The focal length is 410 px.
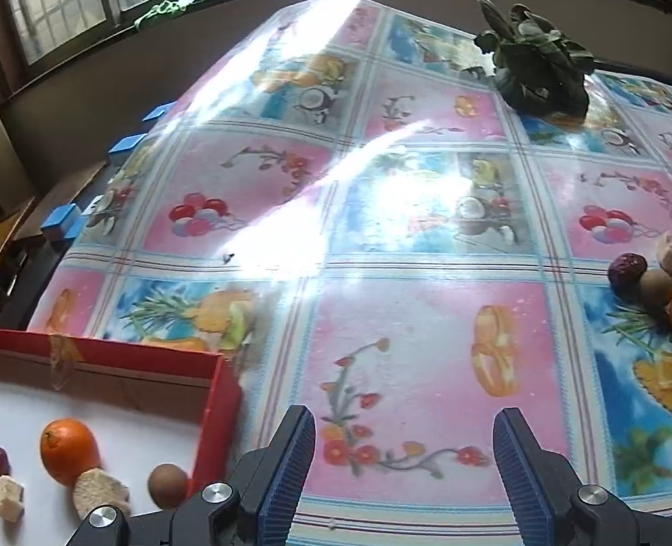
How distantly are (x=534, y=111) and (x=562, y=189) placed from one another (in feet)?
0.475

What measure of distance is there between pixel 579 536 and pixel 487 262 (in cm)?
18.6

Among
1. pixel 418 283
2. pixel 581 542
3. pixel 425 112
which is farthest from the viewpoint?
pixel 425 112

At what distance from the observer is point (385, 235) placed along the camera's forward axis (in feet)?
0.847

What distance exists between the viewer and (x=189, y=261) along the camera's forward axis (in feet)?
0.906

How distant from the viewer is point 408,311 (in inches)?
8.40

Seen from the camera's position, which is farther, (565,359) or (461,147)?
(461,147)

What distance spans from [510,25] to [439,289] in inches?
13.99

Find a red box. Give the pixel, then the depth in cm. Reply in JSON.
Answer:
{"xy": [220, 410], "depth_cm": 17.0}

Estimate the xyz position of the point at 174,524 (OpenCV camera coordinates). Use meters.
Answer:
(-0.035, 0.048, 0.065)

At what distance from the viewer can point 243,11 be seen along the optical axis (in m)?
1.085

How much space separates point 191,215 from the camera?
0.297 m

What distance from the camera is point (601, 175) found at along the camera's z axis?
0.273 meters

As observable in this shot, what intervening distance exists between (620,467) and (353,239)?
0.202 metres

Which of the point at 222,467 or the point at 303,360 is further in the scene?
the point at 303,360

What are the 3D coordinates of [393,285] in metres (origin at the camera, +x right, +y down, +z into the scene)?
(0.032, 0.007, 0.228)

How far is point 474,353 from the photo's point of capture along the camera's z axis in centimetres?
18.8

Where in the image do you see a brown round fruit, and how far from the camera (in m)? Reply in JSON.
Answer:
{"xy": [168, 485], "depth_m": 0.143}

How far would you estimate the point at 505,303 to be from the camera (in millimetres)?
205
